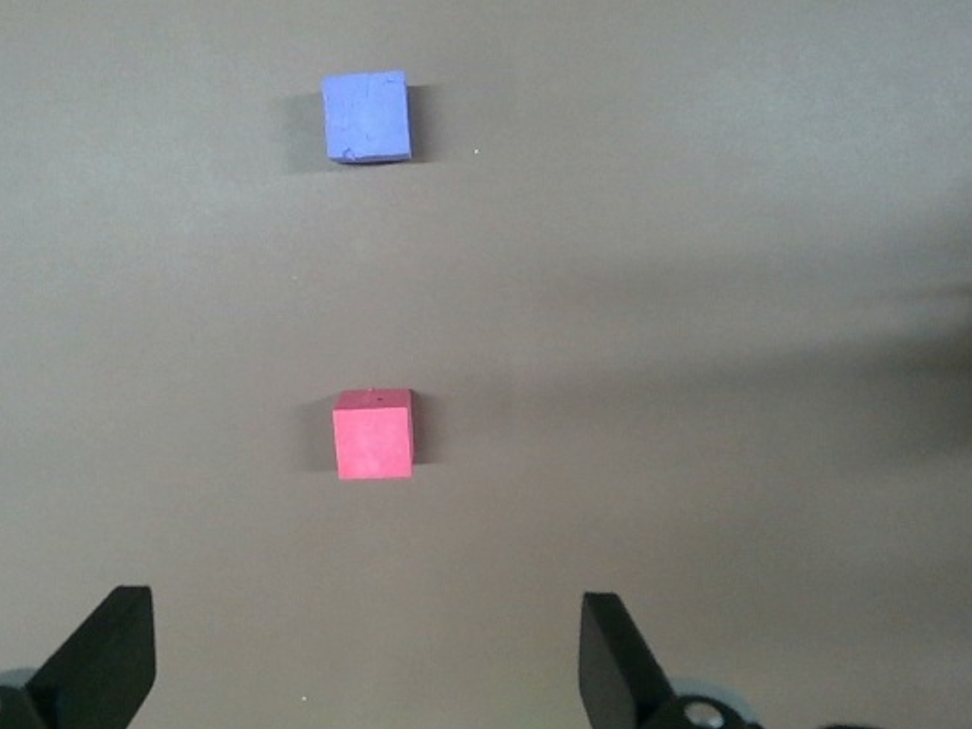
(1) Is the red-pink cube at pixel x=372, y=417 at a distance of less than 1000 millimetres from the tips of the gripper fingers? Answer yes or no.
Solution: Yes.
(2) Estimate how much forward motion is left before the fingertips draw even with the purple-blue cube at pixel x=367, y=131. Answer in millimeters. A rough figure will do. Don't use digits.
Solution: Three hundred ninety millimetres.
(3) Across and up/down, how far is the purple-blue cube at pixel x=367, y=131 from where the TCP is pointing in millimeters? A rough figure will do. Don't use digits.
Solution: Left: twenty-four millimetres / up: one hundred ninety-seven millimetres.
